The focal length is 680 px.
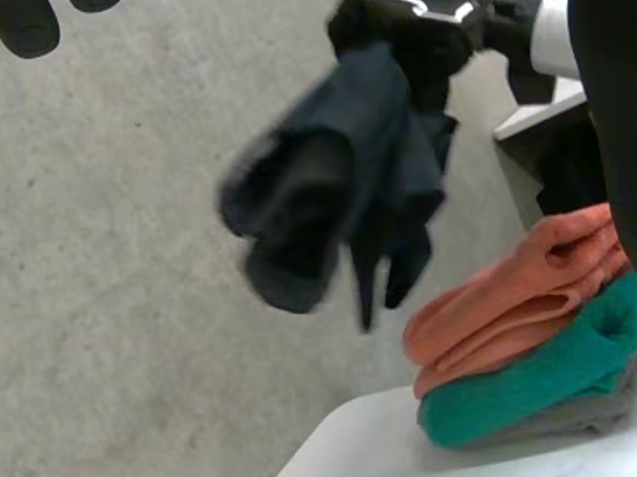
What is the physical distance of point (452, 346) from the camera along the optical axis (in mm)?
632

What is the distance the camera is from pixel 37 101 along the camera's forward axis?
0.758 meters

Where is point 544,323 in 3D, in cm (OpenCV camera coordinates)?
(18.5, 6.9, 56.8)

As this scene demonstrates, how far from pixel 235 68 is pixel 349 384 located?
510mm

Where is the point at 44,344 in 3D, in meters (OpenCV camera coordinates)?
(-0.274, 0.106, 0.676)

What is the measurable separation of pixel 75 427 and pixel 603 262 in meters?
0.521

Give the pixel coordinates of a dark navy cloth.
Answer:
(330, 179)

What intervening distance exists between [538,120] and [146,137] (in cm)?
113.5

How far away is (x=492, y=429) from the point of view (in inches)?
23.78

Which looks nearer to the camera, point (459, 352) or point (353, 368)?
point (459, 352)

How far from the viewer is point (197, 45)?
3.265 ft

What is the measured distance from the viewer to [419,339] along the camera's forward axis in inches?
25.76

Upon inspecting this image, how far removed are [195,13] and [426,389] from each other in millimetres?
664

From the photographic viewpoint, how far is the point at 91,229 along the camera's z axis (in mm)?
759

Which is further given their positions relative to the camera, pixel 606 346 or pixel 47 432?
pixel 47 432

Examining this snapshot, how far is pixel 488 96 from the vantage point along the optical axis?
5.907 ft

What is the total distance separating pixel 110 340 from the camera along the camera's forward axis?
2.407ft

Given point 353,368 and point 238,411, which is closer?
point 238,411
